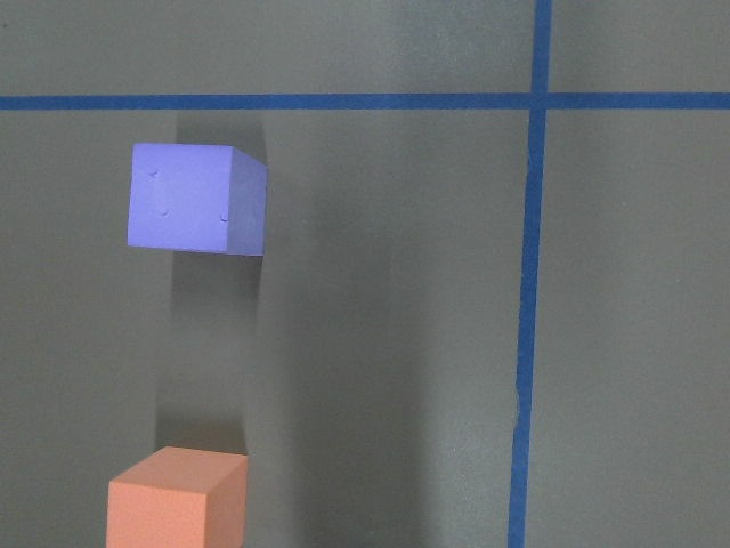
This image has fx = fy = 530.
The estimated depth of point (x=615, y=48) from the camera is 32.3 cm.
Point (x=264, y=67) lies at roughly 35.6 cm from the camera.
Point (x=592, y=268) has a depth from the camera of 32.5 cm.
